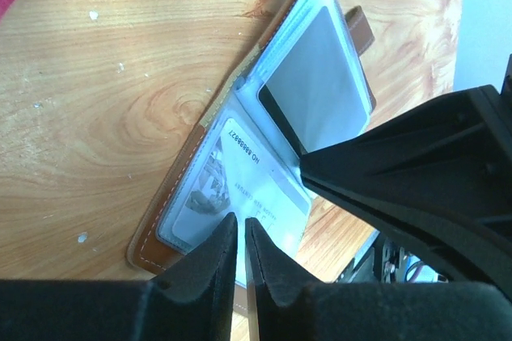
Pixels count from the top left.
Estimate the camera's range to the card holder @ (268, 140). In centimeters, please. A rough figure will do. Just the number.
16
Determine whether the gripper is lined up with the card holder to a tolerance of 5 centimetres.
yes
